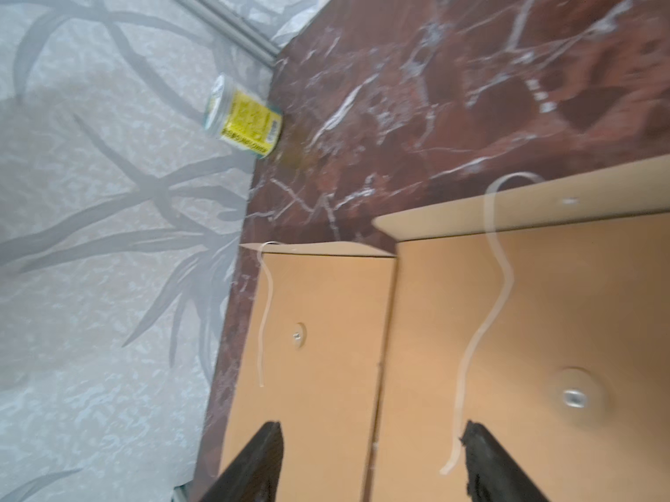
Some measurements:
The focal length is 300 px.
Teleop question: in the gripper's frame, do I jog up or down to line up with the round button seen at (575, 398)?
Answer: down
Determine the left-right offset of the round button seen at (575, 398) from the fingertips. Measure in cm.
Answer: right 9.5
